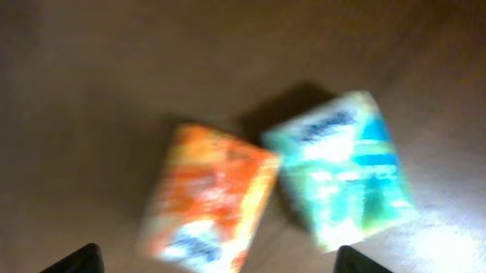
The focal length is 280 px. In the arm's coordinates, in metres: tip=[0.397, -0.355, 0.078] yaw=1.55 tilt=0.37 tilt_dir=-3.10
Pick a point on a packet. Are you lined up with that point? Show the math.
Packet: at (207, 206)
Going straight down, the gripper lands at: (220, 210)
Gap right in the picture ≈ -0.007 m
Gap up in the picture ≈ 0.003 m
Picture right, in the arm's axes = (cos(yaw), sin(yaw)) = (cos(1.55), sin(1.55)) = (0.021, 1.000)
Picture up, in the arm's axes = (-sin(yaw), cos(yaw)) = (-1.000, 0.021)
Move = gap right · picture right + gap up · picture up = -0.007 · (0.021, 1.000) + 0.003 · (-1.000, 0.021) = (-0.003, -0.007) m
New position = tip + move = (0.397, -0.355) + (-0.003, -0.007) = (0.394, -0.362) m
Distance to move = √((-0.003)² + (-0.007)²) = 0.008 m
Lined up (within 0.02 m)? 0.008 < 0.02, so yes
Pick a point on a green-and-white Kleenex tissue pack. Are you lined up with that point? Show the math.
Green-and-white Kleenex tissue pack: at (345, 183)
Going straight down, the gripper lands at: (220, 210)
Gap right in the picture ≈ 0.069 m
Gap up in the picture ≈ 0.017 m
Picture right, in the arm's axes = (cos(yaw), sin(yaw)) = (cos(1.55), sin(1.55)) = (0.021, 1.000)
Picture up, in the arm's axes = (-sin(yaw), cos(yaw)) = (-1.000, 0.021)
Move = gap right · picture right + gap up · picture up = 0.069 · (0.021, 1.000) + 0.017 · (-1.000, 0.021) = (-0.016, 0.069) m
New position = tip + move = (0.397, -0.355) + (-0.016, 0.069) = (0.381, -0.286) m
Distance to move = √((-0.016)² + 0.069²) = 0.071 m
Lined up (within 0.02 m)? 0.071 ≥ 0.02, so no
